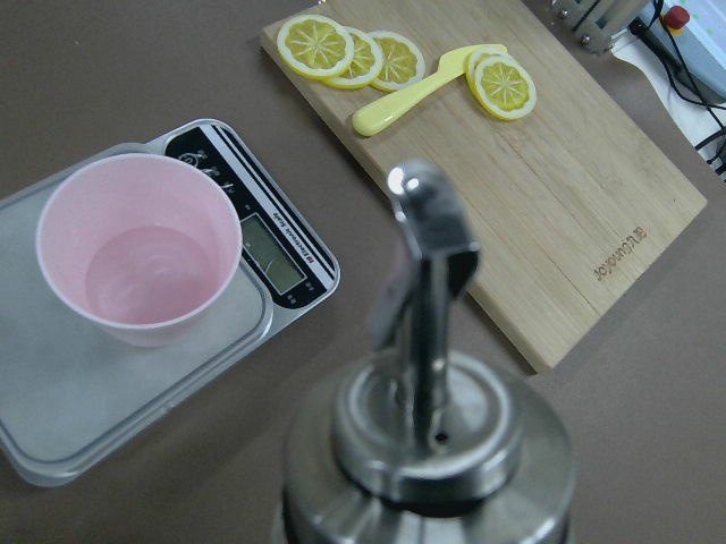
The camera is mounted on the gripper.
**Give the 3D distance separating the point at 270,363 and the point at 496,160. Answer in inches. No need to be exact. Answer in a sentence.**
It comes to 9 inches.

**Estimate the camera's range to the point at 515,496. Answer in inches. No need to be exact. Tell me briefly.**
5 inches, roughly.

**Where along the depth axis is the point at 614,40, counting from the camera? Answer in inches. No need to be exact. Answer in a sentence.**
That's 19 inches.

**Can you tell how far the point at 175,385 is from the camera? Answer in inches. No need to be exact. Answer in a sentence.**
I'd estimate 11 inches.

**Camera-to-point at 600,385 range? Answer in inches. No need to be exact. Tell me briefly.**
Looks like 15 inches.

**Give the 3D distance separating the point at 614,40 and the point at 175,385. Answer in inches. No need to be exact. Tell me briefly.**
roughly 19 inches

**In terms of distance to the camera, which is greater: the point at 270,363 or the point at 496,160? Answer in a sentence.**
The point at 496,160 is more distant.

